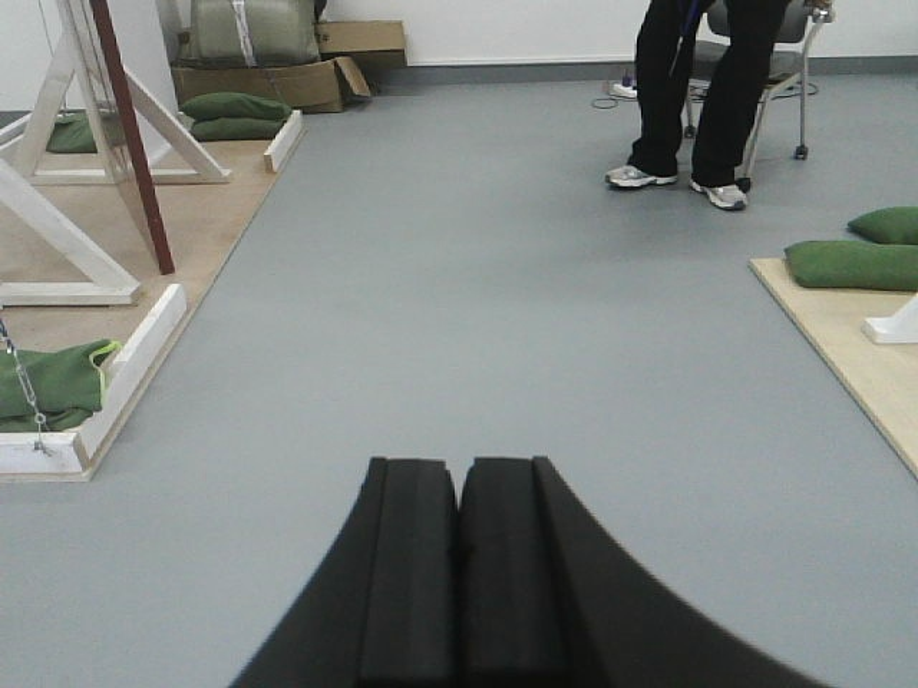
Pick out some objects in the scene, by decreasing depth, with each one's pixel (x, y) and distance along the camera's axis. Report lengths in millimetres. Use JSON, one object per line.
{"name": "cardboard box", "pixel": [376, 45], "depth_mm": 3726}
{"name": "cardboard box", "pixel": [326, 86], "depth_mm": 3578}
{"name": "green sandbag", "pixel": [223, 128], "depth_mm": 3185}
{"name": "green sandbag", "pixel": [210, 106], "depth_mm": 3171}
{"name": "white sneaker", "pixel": [627, 177], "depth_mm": 2682}
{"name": "white wooden frame", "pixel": [66, 63], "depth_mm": 2537}
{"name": "white sneaker", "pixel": [730, 197], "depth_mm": 2485}
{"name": "wooden board", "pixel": [207, 221], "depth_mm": 2445}
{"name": "green sandbag", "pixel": [812, 264], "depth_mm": 1948}
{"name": "white wooden frame", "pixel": [108, 283], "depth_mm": 1944}
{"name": "wooden board", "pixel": [882, 379], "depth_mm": 1597}
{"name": "green sandbag", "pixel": [69, 383], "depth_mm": 1396}
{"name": "white wooden frame", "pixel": [75, 455], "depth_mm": 1361}
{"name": "metal chain", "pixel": [40, 422], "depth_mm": 1358}

